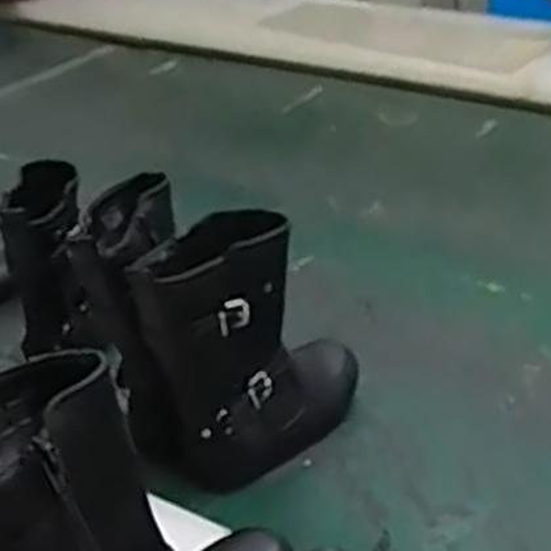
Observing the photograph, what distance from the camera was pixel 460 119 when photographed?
128.0cm

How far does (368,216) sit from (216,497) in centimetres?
45.2

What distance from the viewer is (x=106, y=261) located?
0.636 m

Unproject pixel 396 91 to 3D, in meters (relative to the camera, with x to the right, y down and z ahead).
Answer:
(0.162, -0.242, 1.359)

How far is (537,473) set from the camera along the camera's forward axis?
2.300ft

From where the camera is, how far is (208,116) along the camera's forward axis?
1375mm

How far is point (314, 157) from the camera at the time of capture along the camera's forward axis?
1204mm

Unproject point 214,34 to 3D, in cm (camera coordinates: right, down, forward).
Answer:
(-9.9, -38.9, 169.1)

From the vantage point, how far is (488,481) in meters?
0.698

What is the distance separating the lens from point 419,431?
745 mm

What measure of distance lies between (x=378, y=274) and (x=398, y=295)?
0.131 ft

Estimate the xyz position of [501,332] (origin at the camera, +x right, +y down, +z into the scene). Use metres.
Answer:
(0.196, 0.050, 0.856)

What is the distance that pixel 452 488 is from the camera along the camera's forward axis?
694 millimetres

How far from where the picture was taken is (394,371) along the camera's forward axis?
0.801 m
